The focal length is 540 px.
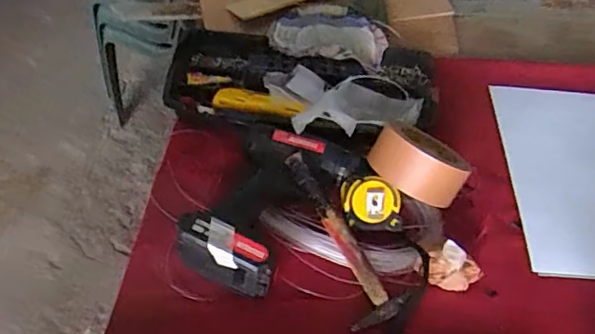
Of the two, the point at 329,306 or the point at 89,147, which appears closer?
the point at 329,306

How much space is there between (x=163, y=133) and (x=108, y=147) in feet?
0.577

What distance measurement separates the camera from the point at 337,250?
59.7 centimetres

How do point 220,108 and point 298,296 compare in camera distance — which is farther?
point 220,108

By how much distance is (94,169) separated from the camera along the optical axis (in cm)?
158.1

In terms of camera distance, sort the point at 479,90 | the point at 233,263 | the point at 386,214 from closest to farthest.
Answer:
the point at 233,263 < the point at 386,214 < the point at 479,90

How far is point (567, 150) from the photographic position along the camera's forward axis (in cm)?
71.6

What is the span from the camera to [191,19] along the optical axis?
0.851 m

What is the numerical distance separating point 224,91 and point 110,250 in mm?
898

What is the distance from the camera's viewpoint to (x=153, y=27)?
137.5cm

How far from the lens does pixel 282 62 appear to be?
72.5 cm

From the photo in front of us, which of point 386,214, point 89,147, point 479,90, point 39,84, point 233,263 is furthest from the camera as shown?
point 39,84

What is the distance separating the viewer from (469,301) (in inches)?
22.57

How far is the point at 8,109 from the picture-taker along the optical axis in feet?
5.829

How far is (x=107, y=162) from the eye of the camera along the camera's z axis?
161.4 centimetres

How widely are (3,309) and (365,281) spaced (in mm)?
1118

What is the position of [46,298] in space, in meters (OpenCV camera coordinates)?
(-0.626, 0.329, 1.345)

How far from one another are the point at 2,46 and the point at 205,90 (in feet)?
5.226

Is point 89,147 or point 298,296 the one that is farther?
point 89,147

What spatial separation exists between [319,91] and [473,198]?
0.229 metres

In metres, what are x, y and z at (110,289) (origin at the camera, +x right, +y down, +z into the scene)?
(-0.476, 0.313, 1.370)

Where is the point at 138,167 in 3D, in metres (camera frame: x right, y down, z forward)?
(-0.478, 0.001, 1.617)

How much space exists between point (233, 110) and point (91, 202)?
3.199 ft
